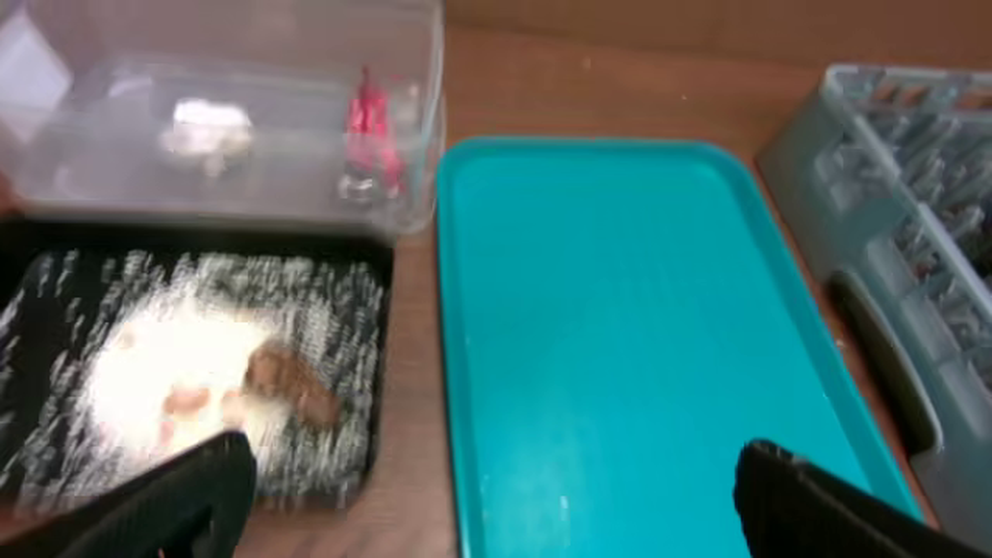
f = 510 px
how far do I still have to push forward to be even with the teal tray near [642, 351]
A rough figure will do. -> 25 cm.
gripper has to go left to reach the teal tray? True or false? -> False.
